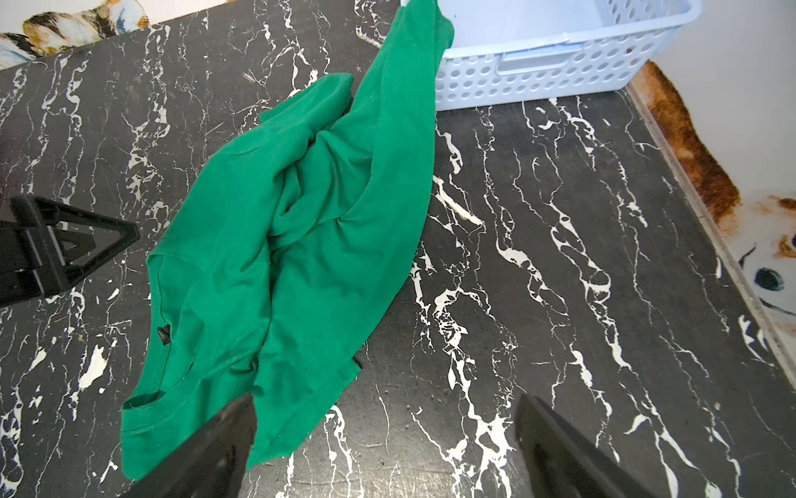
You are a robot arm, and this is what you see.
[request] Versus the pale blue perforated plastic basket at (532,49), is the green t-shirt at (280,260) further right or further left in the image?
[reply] Left
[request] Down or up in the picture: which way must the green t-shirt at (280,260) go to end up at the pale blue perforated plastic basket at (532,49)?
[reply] Up
